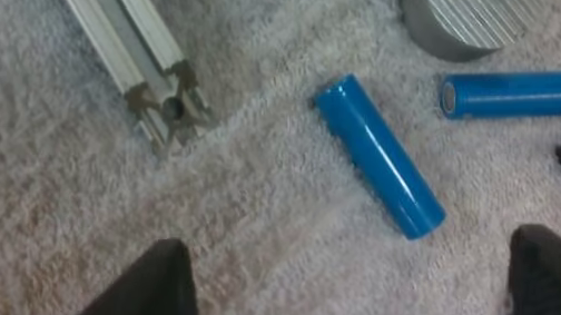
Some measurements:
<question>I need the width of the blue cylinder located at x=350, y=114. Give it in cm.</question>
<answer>Approximately 1.7 centimeters.</answer>
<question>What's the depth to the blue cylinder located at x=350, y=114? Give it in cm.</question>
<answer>Approximately 25.1 centimeters.</answer>
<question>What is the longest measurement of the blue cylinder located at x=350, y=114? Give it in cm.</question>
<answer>Approximately 6.4 centimeters.</answer>
